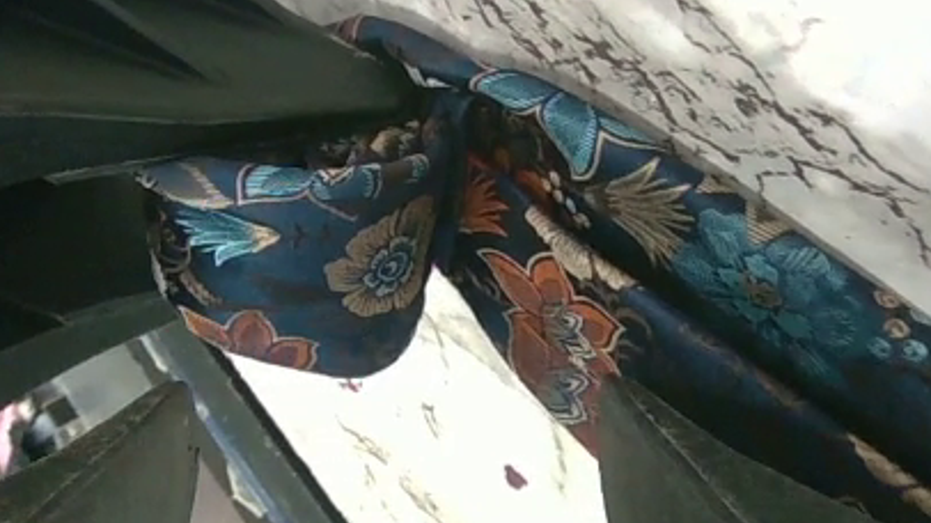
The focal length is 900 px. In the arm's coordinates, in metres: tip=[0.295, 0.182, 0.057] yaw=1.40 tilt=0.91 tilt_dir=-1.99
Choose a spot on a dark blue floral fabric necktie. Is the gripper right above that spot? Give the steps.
Dark blue floral fabric necktie: pixel (601, 255)
Spot straight below the gripper: (530, 319)
Gap right in the picture: about 0.010 m
Gap up in the picture: about 0.018 m
Picture right, in the arm's axes = (cos(yaw), sin(yaw)) = (cos(1.40), sin(1.40)) = (0.170, 0.985)
Picture up, in the arm's axes = (-sin(yaw), cos(yaw)) = (-0.985, 0.170)
Move = gap right * picture right + gap up * picture up = 0.010 * (0.170, 0.985) + 0.018 * (-0.985, 0.170) = (-0.016, 0.013) m
Target = tip + move = (0.295, 0.182) + (-0.016, 0.013) = (0.279, 0.195) m
Length of the move = sqrt((-0.016)^2 + 0.013^2) = 0.021 m
Lined up (within 0.02 m)? 0.021 >= 0.02, so no
